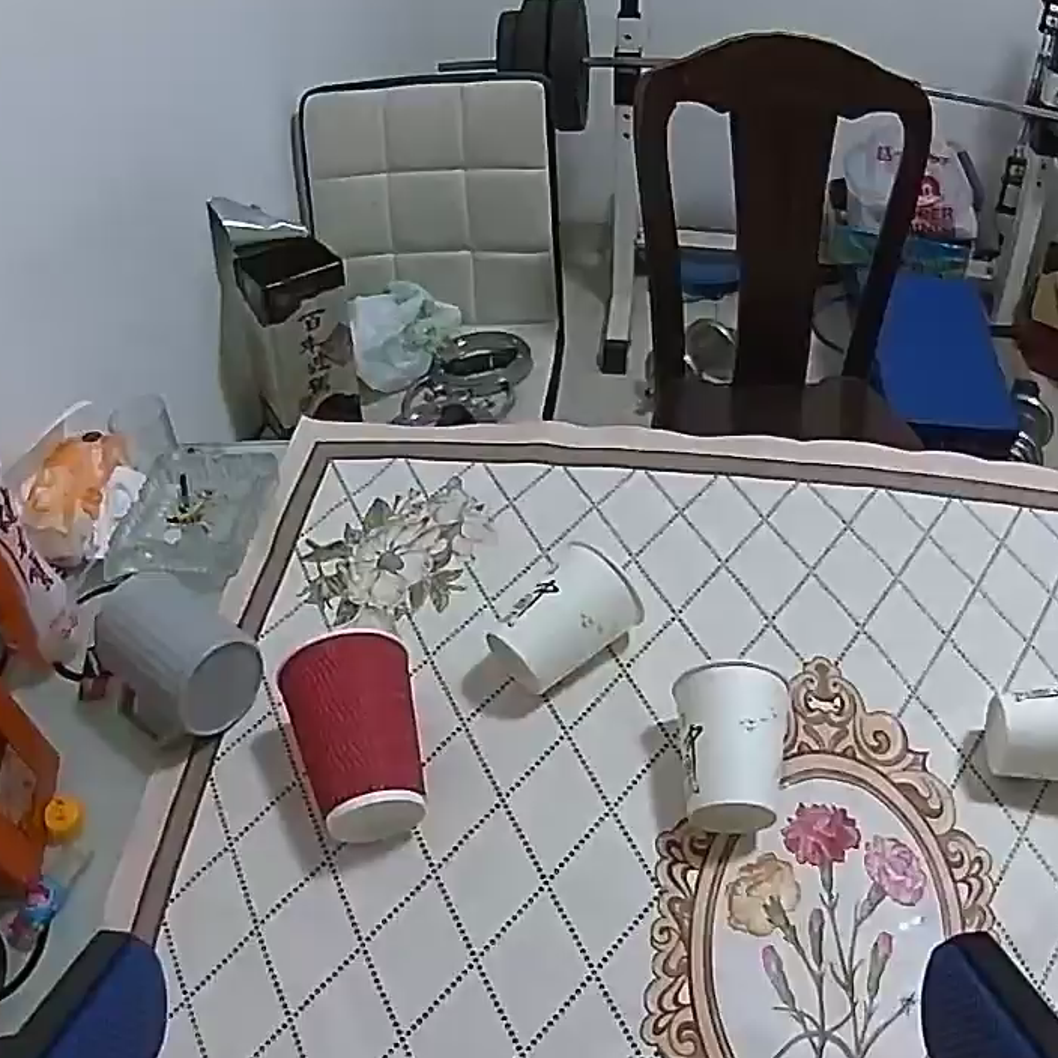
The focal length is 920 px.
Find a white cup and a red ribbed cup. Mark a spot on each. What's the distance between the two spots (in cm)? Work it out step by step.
White cup: at (728, 743), depth ~ 51.8 cm
Red ribbed cup: at (352, 735), depth ~ 52.4 cm
Difference in the image plane ~ 21.6 cm
Depth difference = 52.4 - 51.8 = 0.6 cm
Distance = sqrt(difference in the image plane**2 + depth difference**2) = sqrt(21.6**2 + 0.6**2) = 21.6 cm
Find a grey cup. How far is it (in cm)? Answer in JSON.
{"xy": [179, 652], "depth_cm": 55.9}
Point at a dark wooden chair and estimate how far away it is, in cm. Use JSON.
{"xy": [770, 236], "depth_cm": 116.9}
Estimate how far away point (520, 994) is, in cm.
49.2
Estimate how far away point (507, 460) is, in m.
0.757
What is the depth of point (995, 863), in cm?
51.7
